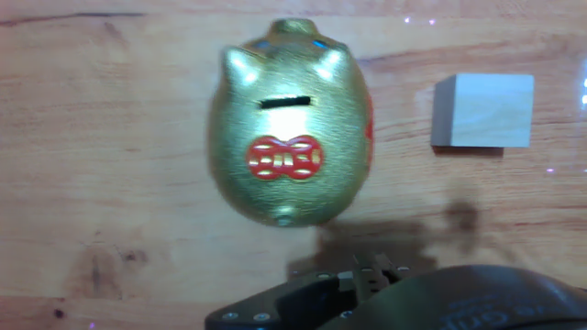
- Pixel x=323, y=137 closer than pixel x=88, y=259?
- yes
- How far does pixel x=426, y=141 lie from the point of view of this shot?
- 0.388 metres
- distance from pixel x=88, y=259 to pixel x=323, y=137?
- 0.277 metres
